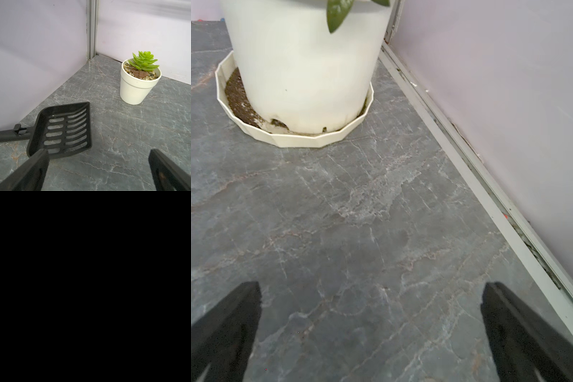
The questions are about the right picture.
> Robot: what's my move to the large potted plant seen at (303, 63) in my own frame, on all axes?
left by 4.8 centimetres, up by 6.9 centimetres, forward by 11.8 centimetres
